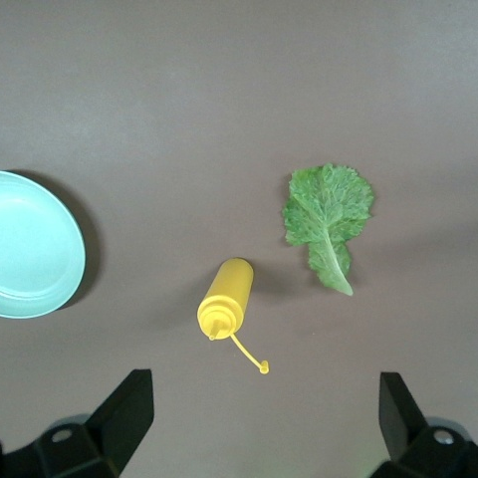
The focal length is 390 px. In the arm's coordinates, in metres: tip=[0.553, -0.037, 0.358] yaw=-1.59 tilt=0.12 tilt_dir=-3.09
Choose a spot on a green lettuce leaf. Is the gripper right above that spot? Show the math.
Green lettuce leaf: pixel (327, 214)
Going straight down, the gripper lands at: (281, 221)
Error right in the image ≈ 0.059 m
Error up in the image ≈ 0.012 m
Image right, in the arm's axes = (cos(yaw), sin(yaw)) = (cos(-1.59), sin(-1.59)) = (-0.019, -1.000)
Image up, in the arm's axes = (-sin(yaw), cos(yaw)) = (1.000, -0.019)
Move = error right × image right + error up × image up = 0.059 × (-0.019, -1.000) + 0.012 × (1.000, -0.019) = (0.011, -0.059) m
New position = tip + move = (0.553, -0.037) + (0.011, -0.059) = (0.564, -0.096) m
Distance to move = √(0.011² + (-0.059)²) = 0.060 m
Lined up (within 0.02 m)? 0.060 ≥ 0.02, so no
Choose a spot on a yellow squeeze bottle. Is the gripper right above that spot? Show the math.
Yellow squeeze bottle: pixel (223, 300)
Going straight down, the gripper lands at: (281, 221)
Error right in the image ≈ -0.059 m
Error up in the image ≈ -0.055 m
Image right, in the arm's axes = (cos(yaw), sin(yaw)) = (cos(-1.59), sin(-1.59)) = (-0.019, -1.000)
Image up, in the arm's axes = (-sin(yaw), cos(yaw)) = (1.000, -0.019)
Move = error right × image right + error up × image up = -0.059 × (-0.019, -1.000) + (-0.055) × (1.000, -0.019) = (-0.054, 0.060) m
New position = tip + move = (0.553, -0.037) + (-0.054, 0.060) = (0.499, 0.023) m
Distance to move = √((-0.054)² + 0.060²) = 0.081 m
Lined up (within 0.02 m)? 0.081 ≥ 0.02, so no
